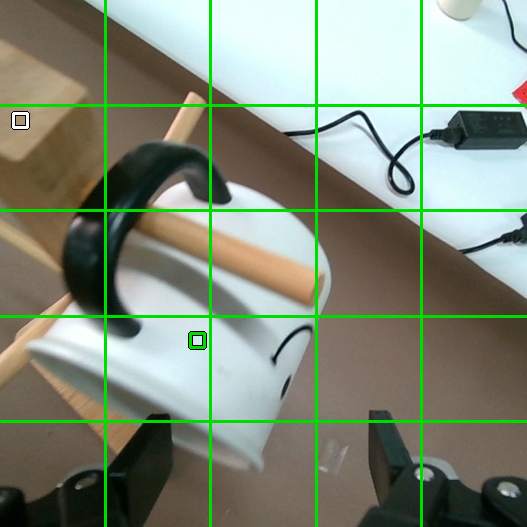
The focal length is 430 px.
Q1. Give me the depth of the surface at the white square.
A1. 9.8 centimeters

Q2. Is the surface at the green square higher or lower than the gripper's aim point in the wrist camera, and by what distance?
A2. 4.3 centimeters up

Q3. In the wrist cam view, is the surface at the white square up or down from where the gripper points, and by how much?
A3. 10.2 centimeters up

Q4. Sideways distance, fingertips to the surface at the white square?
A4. 5.4 centimeters left

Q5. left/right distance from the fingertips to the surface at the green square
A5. 2.0 centimeters left

